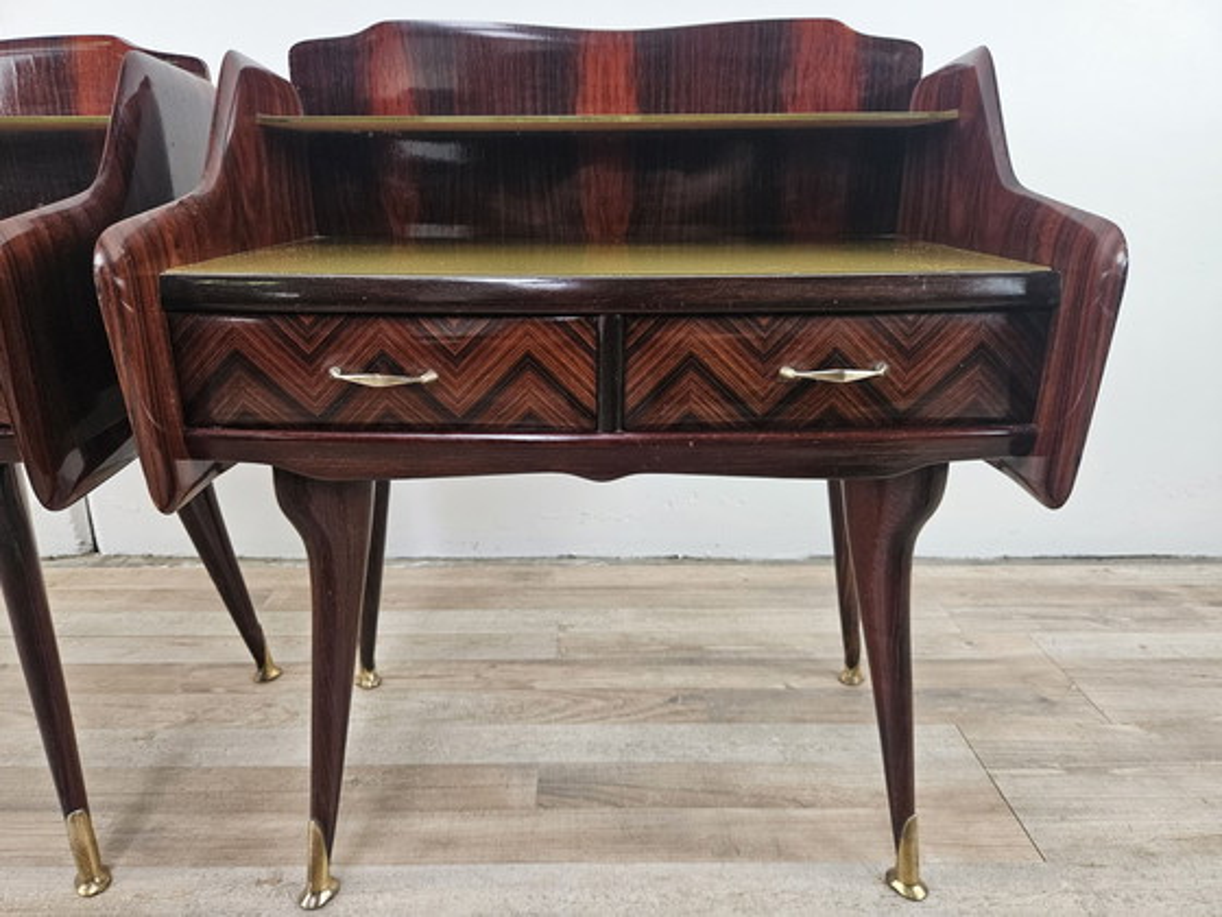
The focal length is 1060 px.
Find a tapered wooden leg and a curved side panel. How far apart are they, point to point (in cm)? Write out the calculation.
Tapered wooden leg: pixel (889, 636), depth ~ 69.5 cm
Curved side panel: pixel (1026, 232), depth ~ 64.5 cm
Gap across the image ~ 26.3 cm
Depth gap = 69.5 - 64.5 = 5.0 cm
Total distance = sqrt(gap across the image**2 + depth gap**2) = sqrt(26.3**2 + 5.0**2) = 26.8 cm
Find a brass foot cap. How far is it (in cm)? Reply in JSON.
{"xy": [86, 854], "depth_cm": 74.7}
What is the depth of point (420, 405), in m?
0.623
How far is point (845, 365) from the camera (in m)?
0.613
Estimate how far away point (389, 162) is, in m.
0.852
